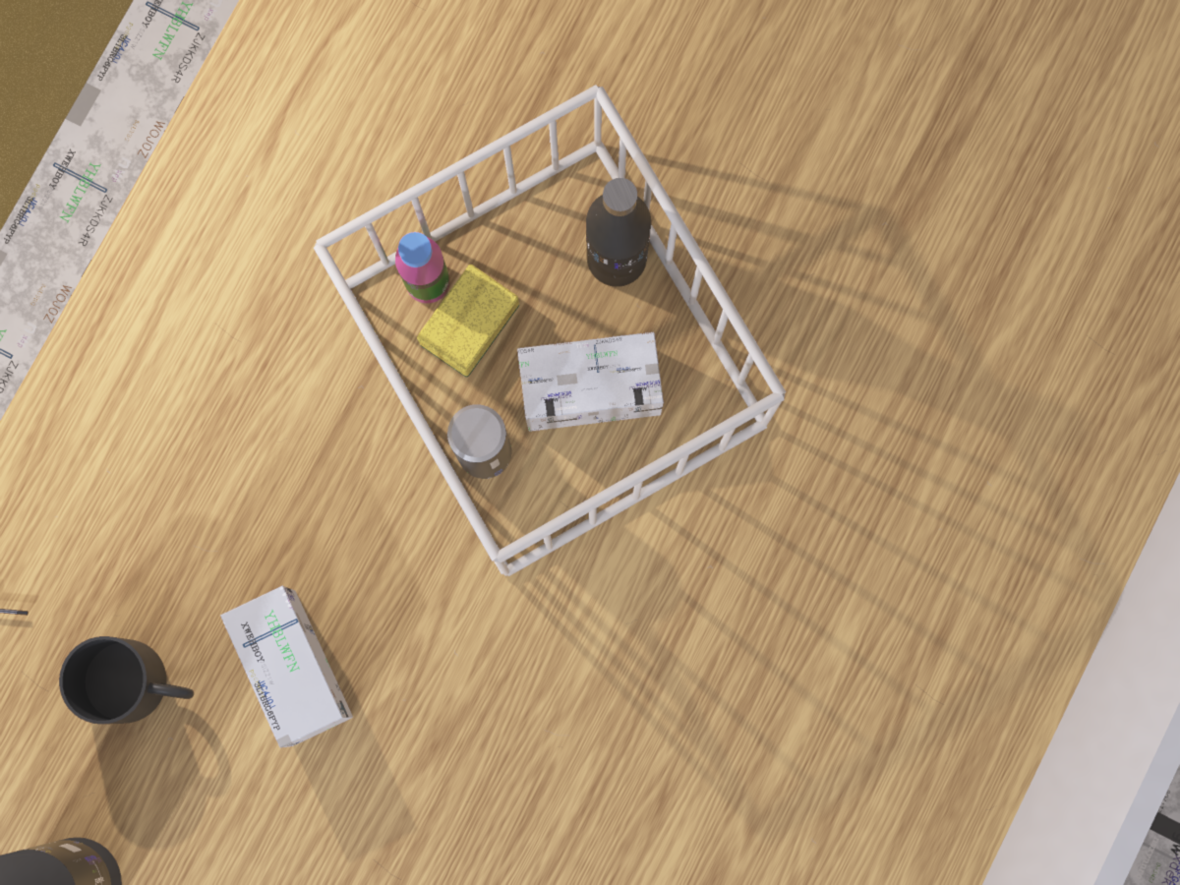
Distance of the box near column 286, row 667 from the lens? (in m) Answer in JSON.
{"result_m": 1.74}

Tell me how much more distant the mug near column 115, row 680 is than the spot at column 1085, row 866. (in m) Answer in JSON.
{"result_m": 0.32}

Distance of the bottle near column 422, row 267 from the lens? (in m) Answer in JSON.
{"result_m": 1.75}

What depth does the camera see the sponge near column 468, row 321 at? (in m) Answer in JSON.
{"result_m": 1.82}

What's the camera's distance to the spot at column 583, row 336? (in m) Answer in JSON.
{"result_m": 1.86}

